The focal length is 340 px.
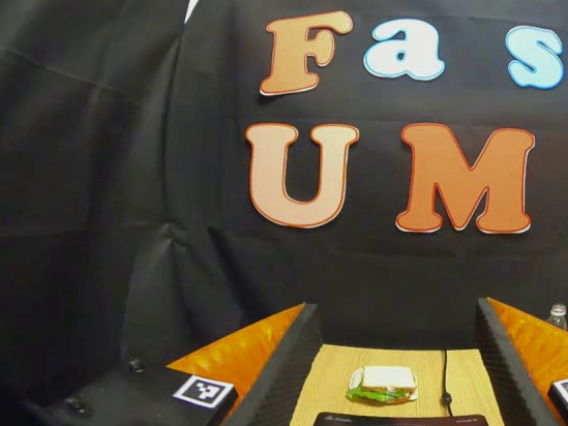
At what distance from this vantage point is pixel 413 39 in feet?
2.555

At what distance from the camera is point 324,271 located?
2.835 feet

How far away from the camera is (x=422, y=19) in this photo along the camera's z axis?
0.771m

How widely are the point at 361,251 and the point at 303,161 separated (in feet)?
1.015

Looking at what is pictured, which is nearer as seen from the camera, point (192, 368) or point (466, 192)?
point (192, 368)

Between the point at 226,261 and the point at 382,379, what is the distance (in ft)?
1.856

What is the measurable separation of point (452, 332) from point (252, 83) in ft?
3.275

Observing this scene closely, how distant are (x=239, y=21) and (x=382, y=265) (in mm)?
1007

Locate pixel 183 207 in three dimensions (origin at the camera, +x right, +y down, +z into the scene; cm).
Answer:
(-28.9, -0.9, 91.8)

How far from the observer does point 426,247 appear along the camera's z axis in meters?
0.772

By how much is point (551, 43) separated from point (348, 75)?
666 mm

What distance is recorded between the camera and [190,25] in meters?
0.993

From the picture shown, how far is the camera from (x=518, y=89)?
0.673m

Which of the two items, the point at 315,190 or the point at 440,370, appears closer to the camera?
the point at 440,370

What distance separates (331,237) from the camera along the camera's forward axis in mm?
851

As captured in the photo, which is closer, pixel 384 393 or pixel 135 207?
pixel 384 393

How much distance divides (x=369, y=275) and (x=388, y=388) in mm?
352

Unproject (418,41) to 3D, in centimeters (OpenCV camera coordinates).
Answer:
(36.1, -56.0, 77.4)

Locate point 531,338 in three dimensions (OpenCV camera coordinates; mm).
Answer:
(79, 56, 84)

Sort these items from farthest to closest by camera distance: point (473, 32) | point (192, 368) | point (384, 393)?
point (473, 32), point (384, 393), point (192, 368)

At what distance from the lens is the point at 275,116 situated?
915mm

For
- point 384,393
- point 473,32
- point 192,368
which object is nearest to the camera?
point 192,368

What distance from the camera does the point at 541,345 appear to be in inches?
3.05
